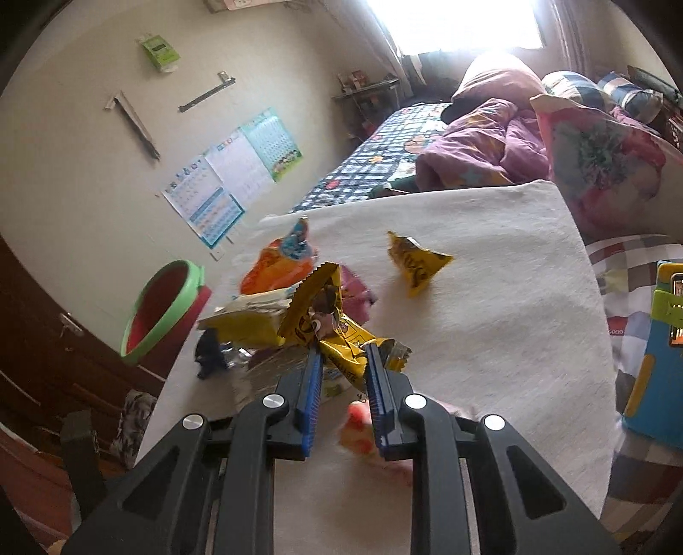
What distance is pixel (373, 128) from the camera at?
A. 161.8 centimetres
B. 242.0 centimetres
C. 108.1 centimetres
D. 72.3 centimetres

B

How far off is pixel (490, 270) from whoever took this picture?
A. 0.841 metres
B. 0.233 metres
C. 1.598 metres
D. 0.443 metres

B

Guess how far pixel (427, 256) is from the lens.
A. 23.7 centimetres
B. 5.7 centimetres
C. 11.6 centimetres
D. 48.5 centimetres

A

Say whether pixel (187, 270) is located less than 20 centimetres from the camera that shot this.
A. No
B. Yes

A

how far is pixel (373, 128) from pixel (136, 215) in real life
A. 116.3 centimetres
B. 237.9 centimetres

B

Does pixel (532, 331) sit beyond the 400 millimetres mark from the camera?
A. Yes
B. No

B

